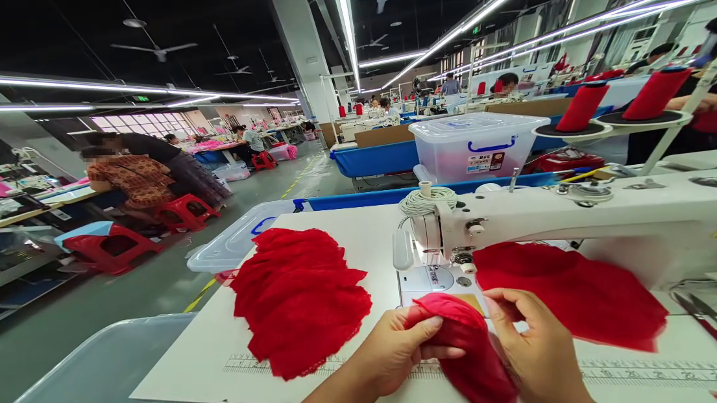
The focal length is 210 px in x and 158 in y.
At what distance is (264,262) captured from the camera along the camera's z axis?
392 mm

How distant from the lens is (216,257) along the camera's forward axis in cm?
80.5

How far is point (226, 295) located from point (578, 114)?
2.818ft

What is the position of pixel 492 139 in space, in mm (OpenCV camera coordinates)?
(490, -303, 742)

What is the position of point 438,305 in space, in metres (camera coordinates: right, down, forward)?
(0.099, 0.172, 0.260)

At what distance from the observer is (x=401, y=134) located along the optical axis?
1770mm

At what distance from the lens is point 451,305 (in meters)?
0.260

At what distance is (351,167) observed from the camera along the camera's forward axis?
1785 millimetres

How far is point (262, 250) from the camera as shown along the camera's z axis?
42.1 centimetres

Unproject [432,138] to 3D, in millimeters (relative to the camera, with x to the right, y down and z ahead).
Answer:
(310, -352, 852)

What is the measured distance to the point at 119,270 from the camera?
2.027 m

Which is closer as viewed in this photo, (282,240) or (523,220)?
(523,220)

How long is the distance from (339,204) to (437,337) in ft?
2.143

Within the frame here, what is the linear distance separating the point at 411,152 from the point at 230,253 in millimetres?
1705

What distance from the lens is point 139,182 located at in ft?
7.999

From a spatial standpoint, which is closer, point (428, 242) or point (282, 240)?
point (428, 242)

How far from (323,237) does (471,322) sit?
12.50 inches

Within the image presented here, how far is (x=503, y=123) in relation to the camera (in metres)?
0.796

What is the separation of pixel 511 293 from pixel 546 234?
11.3 centimetres

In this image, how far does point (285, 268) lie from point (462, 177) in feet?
2.775
